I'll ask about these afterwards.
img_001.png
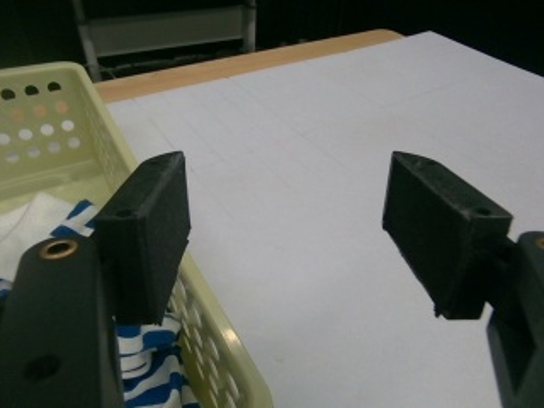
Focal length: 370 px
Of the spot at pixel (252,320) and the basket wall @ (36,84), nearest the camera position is the spot at pixel (252,320).
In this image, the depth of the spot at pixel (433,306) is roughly 9.2 inches.
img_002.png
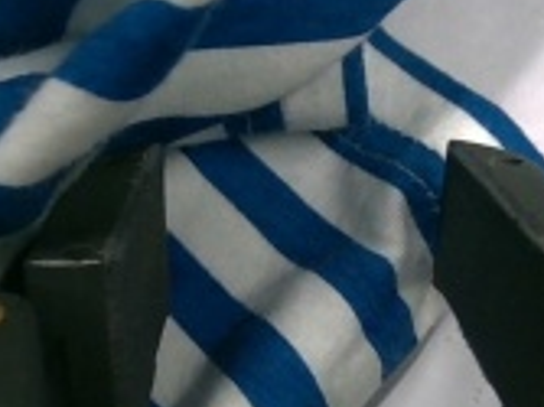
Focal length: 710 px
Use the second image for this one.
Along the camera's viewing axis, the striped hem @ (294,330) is 3.9 inches out.
